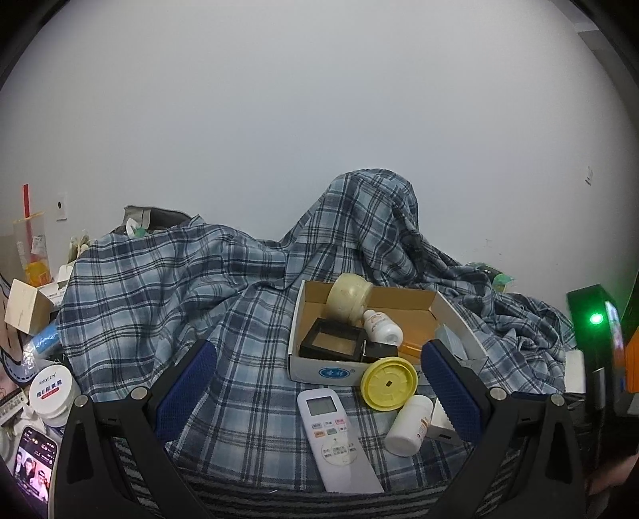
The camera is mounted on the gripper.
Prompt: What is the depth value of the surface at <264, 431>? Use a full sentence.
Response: The distance from the camera to the surface at <264, 431> is 18.1 centimetres.

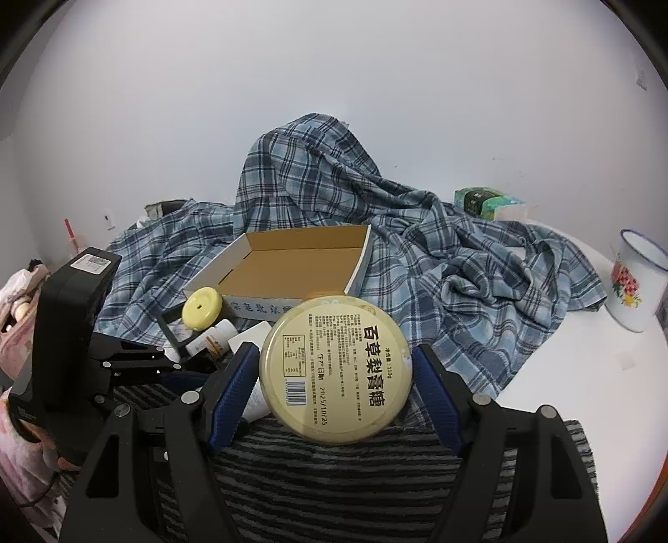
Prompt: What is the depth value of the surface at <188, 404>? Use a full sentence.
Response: The distance from the camera to the surface at <188, 404> is 6.7 centimetres.

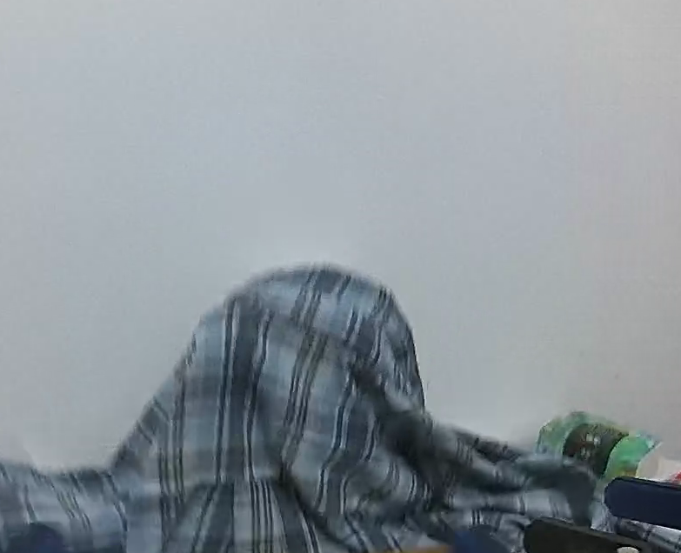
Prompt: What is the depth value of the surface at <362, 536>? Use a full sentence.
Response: The distance from the camera to the surface at <362, 536> is 39.2 centimetres.

